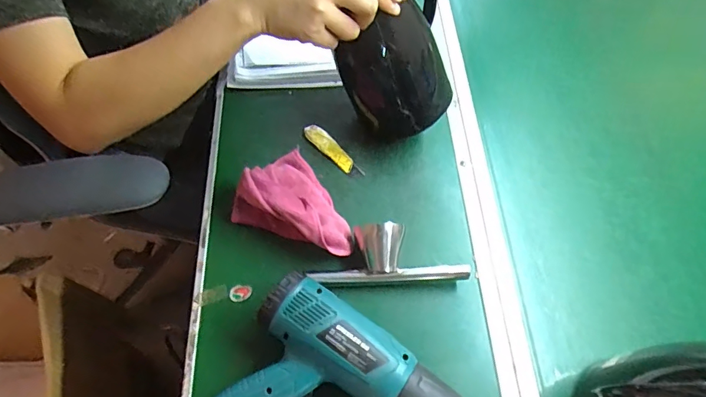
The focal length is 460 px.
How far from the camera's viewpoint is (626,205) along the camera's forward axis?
623 mm

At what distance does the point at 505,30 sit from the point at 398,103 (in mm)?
340

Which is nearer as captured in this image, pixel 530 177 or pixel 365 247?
pixel 365 247

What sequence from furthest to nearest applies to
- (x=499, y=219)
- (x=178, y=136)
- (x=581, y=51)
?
(x=581, y=51) > (x=178, y=136) > (x=499, y=219)

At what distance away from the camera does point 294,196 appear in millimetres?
538

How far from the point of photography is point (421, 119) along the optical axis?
613mm

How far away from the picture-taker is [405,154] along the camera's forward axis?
64.2 cm

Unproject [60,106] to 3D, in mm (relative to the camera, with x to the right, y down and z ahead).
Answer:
(-295, -93, 469)

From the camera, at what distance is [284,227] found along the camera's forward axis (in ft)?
1.79

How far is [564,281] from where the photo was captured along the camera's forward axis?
0.57 m

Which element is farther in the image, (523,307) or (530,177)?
(530,177)

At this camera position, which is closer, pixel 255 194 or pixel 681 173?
pixel 255 194

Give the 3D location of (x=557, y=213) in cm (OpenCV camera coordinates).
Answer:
(27.1, 2.0, 61.6)

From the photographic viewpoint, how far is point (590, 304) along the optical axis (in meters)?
0.56

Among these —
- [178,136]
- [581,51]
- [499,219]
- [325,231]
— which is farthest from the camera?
[581,51]

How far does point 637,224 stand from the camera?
61.0 centimetres

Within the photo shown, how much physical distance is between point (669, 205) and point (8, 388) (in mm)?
1233

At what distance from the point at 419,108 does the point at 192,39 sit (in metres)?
0.29

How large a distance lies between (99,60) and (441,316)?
45.1cm

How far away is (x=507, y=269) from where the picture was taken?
22.31 inches

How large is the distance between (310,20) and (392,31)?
138 mm

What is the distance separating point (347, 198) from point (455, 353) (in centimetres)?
22.8

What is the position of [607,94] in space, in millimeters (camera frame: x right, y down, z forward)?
(402, -164, 732)
